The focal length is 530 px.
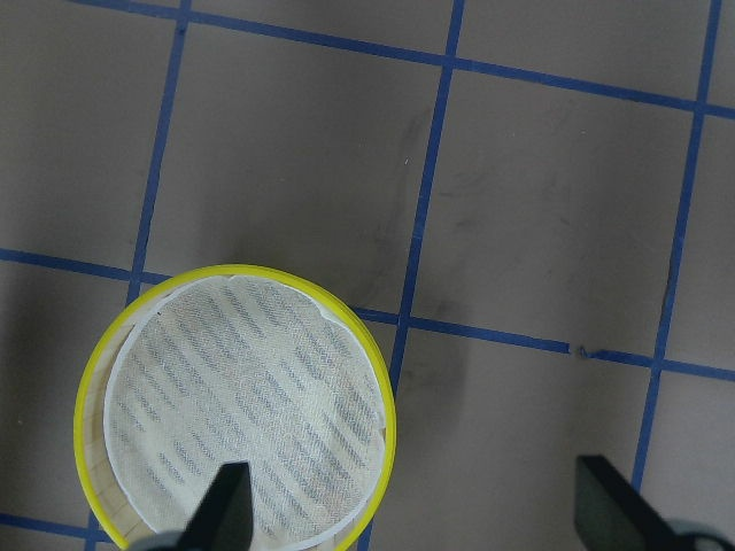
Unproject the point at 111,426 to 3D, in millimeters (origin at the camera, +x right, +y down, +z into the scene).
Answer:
(-189, 111, 381)

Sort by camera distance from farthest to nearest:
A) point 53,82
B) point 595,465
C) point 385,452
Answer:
1. point 53,82
2. point 385,452
3. point 595,465

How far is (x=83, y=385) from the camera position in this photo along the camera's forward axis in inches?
14.02

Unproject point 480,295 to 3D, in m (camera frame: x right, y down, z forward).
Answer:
(0.097, 0.021, 0.484)

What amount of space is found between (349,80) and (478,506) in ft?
1.332

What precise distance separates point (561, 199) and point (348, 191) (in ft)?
0.637

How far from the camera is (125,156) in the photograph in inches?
18.74

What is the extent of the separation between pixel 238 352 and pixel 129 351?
0.078 meters

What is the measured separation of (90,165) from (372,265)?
0.269m

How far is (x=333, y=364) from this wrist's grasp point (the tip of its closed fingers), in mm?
239

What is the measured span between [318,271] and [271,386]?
124mm

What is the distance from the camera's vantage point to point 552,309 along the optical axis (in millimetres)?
486

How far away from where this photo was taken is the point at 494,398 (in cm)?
48.6

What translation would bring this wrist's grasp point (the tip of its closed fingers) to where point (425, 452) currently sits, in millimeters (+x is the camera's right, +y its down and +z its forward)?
(36, 105, 325)

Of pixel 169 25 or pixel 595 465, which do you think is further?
pixel 169 25

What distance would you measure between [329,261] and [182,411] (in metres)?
0.176

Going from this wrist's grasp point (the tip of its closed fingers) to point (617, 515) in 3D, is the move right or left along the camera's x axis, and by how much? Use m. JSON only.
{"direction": "right", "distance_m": 0.044}

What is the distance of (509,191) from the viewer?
484 mm

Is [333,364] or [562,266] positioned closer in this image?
[333,364]

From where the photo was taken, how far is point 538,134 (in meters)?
0.484

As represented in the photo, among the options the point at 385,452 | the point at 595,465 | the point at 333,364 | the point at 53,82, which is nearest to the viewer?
the point at 595,465

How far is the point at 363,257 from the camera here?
1.580 ft

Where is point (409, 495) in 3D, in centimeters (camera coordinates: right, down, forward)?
(3.2, 20.4, 48.5)

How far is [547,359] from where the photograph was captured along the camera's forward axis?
0.486 meters

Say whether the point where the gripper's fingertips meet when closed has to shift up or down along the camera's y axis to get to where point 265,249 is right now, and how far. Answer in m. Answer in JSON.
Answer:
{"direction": "up", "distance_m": 0.080}

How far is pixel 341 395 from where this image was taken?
0.394m

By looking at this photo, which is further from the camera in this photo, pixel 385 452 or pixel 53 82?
pixel 53 82
